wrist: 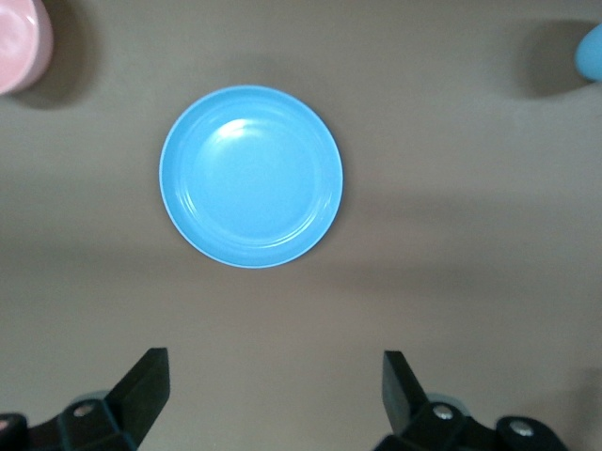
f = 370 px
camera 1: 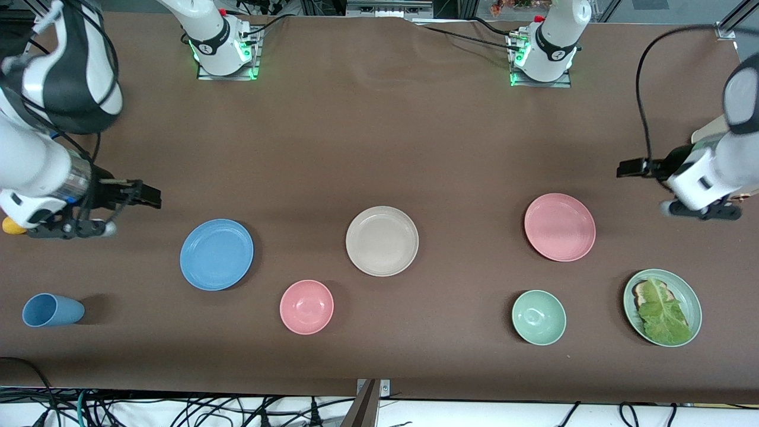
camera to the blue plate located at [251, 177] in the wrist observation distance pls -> 0.410 metres
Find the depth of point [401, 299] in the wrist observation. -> 0.454 metres
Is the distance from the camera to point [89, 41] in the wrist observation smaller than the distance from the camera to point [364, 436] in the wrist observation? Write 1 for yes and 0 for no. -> 1
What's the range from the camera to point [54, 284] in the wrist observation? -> 0.452 metres
